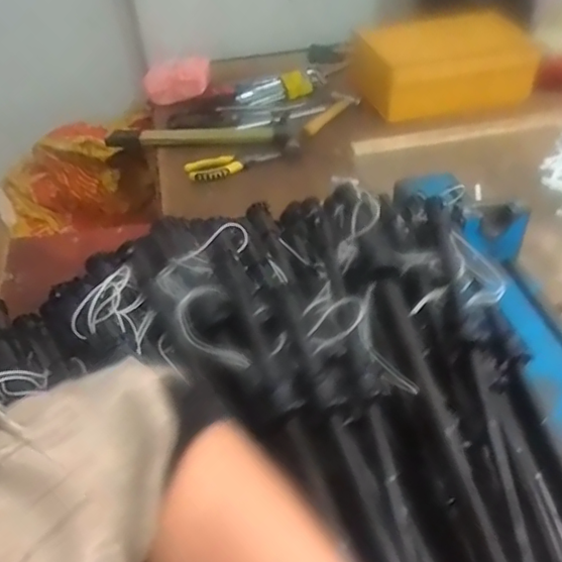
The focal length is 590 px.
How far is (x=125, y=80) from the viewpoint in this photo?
126.4cm

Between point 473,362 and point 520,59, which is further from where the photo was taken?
point 520,59

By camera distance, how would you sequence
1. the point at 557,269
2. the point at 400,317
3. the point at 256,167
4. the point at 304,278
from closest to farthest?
the point at 400,317, the point at 304,278, the point at 557,269, the point at 256,167

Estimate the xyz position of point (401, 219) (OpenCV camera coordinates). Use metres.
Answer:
(0.121, -0.061, 0.587)

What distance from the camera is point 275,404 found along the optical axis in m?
0.356

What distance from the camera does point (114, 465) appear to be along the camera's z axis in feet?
0.735

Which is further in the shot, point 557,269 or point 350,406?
point 557,269

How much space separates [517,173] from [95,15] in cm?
78.9

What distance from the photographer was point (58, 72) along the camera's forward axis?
113.5cm

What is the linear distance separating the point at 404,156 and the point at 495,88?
22.4 centimetres

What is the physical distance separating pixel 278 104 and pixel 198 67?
161 millimetres

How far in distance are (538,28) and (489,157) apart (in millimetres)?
380

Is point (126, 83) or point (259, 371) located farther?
point (126, 83)

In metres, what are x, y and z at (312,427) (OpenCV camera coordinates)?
(0.019, 0.090, 0.357)

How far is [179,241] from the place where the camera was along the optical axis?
45.0cm

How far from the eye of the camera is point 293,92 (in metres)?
1.120

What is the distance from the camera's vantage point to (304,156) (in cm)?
94.5

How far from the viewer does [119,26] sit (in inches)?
45.11

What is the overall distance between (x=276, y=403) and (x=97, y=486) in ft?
0.512

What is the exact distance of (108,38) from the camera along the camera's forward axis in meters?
1.153

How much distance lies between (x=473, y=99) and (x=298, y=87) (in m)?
0.326

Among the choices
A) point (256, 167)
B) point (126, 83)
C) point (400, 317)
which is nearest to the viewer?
point (400, 317)

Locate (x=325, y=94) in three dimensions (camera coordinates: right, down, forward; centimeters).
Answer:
(8.4, -34.8, 110.6)
